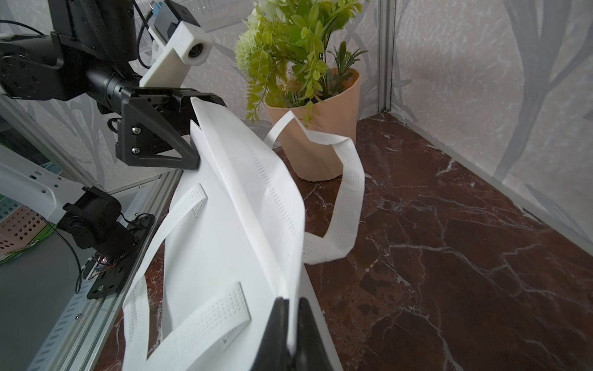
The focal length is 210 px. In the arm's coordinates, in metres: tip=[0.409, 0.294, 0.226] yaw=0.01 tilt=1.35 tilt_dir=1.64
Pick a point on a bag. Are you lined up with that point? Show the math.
Bag: at (244, 172)
Going straight down, the gripper lands at: (291, 306)
Offset right in the picture ≈ -0.032 m
Offset up in the picture ≈ 0.083 m
Picture right, in the arm's axes = (cos(yaw), sin(yaw)) = (cos(0.01), sin(0.01)) = (1.000, 0.010)
Picture up, in the arm's axes = (-sin(yaw), cos(yaw)) = (-0.010, 1.000)
Move = offset right × picture right + offset up × picture up = -0.032 × (1.000, 0.010) + 0.083 × (-0.010, 1.000) = (-0.033, 0.083) m
New position = tip + move = (0.409, 0.294) + (-0.033, 0.083) = (0.376, 0.377) m
Distance to move = √((-0.033)² + 0.083²) = 0.089 m
Lined up (within 0.02 m)? 0.089 ≥ 0.02, so no
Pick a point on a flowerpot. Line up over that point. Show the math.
Flowerpot: at (316, 163)
Going straight down, the gripper lands at: (291, 306)
Offset right in the picture ≈ 0.013 m
Offset up in the picture ≈ 0.337 m
Picture right, in the arm's axes = (cos(yaw), sin(yaw)) = (cos(0.01), sin(0.01)) = (1.000, 0.010)
Picture up, in the arm's axes = (-sin(yaw), cos(yaw)) = (-0.010, 1.000)
Move = offset right × picture right + offset up × picture up = 0.013 × (1.000, 0.010) + 0.337 × (-0.010, 1.000) = (0.010, 0.337) m
New position = tip + move = (0.409, 0.294) + (0.010, 0.337) = (0.419, 0.631) m
Distance to move = √(0.010² + 0.337²) = 0.337 m
Lined up already (within 0.02 m)? 0.337 ≥ 0.02, so no
